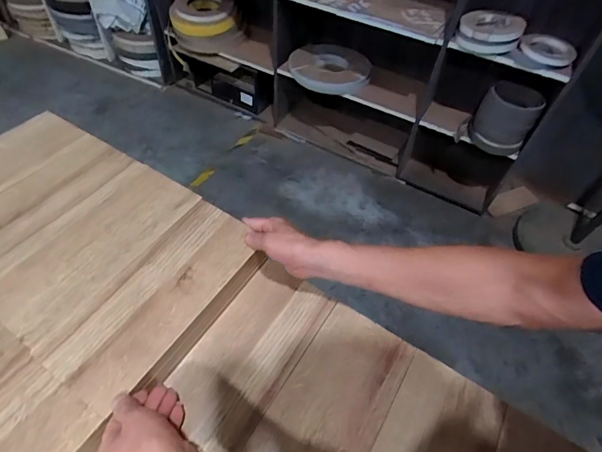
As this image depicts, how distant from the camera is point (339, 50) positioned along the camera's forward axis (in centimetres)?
210.3

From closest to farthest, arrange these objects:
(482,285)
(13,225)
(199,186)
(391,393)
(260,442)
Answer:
(482,285), (260,442), (391,393), (13,225), (199,186)

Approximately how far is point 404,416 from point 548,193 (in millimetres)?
2028

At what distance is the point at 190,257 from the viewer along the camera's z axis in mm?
529

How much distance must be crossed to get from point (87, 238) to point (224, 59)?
2134 millimetres

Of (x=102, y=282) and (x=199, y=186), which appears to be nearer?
(x=102, y=282)

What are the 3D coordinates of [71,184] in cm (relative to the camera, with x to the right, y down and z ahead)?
(-37.8, -6.8, 60.5)

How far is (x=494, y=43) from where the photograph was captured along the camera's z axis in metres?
1.330

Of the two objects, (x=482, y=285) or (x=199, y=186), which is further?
(x=199, y=186)

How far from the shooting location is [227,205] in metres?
1.773

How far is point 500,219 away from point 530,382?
0.812 meters

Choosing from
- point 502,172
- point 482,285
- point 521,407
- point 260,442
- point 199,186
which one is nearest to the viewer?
point 482,285

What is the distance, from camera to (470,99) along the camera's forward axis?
1.763 metres

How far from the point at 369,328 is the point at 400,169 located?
5.343 feet

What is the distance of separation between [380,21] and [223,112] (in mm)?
1179

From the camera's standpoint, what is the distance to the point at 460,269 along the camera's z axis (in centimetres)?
41.3

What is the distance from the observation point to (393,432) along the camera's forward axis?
18.45 inches

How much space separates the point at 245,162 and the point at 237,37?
0.864 meters

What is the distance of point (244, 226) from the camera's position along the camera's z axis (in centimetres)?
56.4

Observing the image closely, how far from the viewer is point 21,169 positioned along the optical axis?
623 millimetres

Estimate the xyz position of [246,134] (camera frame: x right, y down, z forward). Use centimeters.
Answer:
(-34.3, -57.6, 232.0)

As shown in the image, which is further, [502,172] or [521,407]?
[502,172]

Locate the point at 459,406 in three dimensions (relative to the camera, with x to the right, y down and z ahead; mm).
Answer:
(213, 243, 495)
